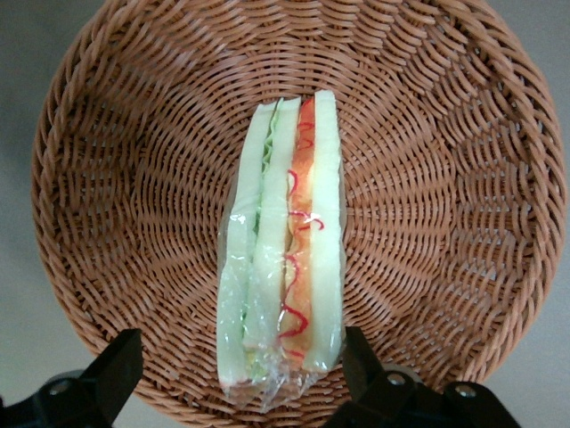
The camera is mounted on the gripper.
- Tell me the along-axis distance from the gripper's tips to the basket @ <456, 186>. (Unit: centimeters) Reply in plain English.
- Measured along the approach axis, the fingertips are short of the basket @ <456, 186> by 6.5 centimeters.
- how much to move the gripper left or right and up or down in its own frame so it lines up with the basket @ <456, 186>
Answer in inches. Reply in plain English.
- The sideways and vertical offset from the gripper's axis to the basket @ <456, 186> is 4.7 inches right and 2.5 inches up.
